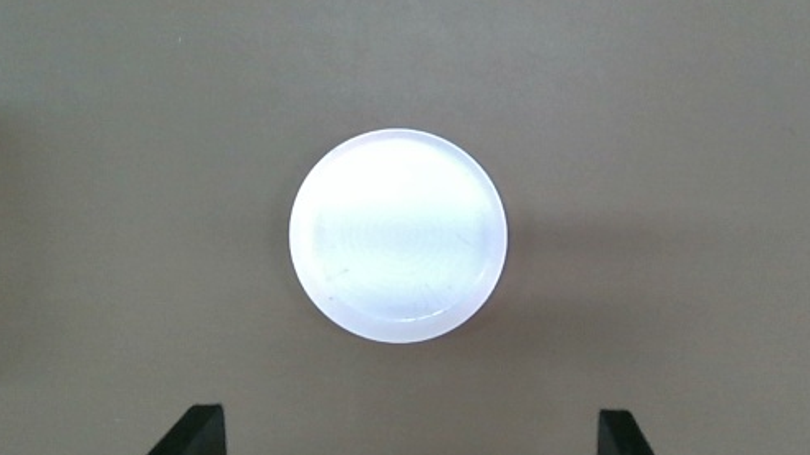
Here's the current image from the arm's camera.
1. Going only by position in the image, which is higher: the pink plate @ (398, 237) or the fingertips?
In the image, the pink plate @ (398, 237) appears higher than the fingertips.
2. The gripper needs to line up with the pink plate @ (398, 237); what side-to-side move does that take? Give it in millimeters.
My estimate is 39 mm left.
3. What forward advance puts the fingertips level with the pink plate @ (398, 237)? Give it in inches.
Estimated 15.4 in.
